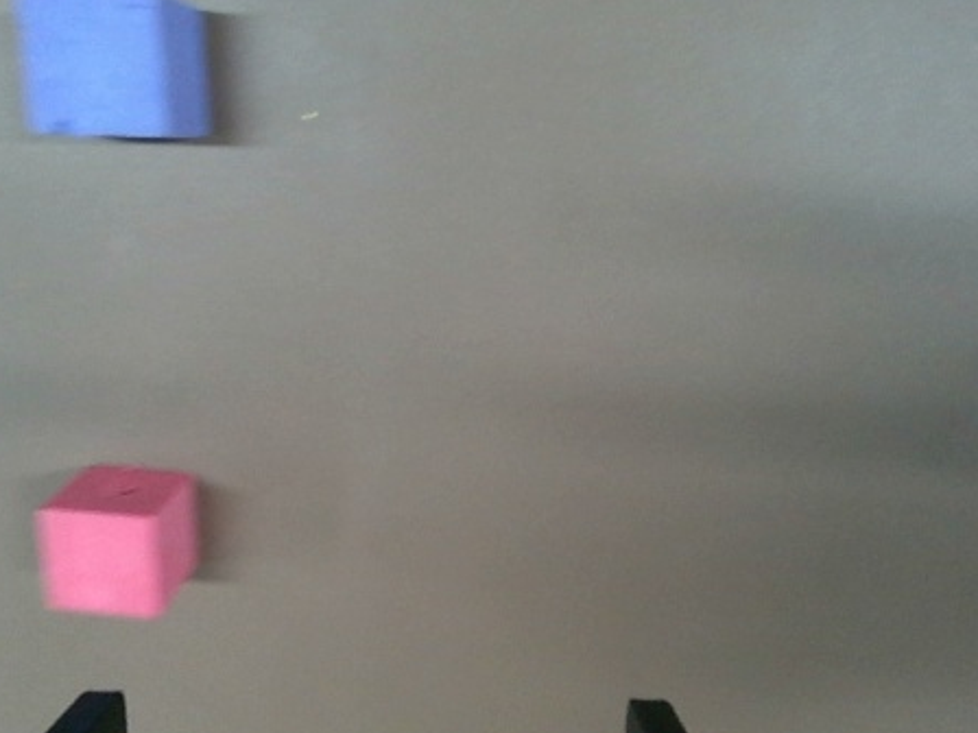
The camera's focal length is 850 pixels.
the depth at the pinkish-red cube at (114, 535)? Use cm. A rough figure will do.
About 43 centimetres.
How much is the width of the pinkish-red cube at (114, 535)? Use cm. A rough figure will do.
About 9 centimetres.
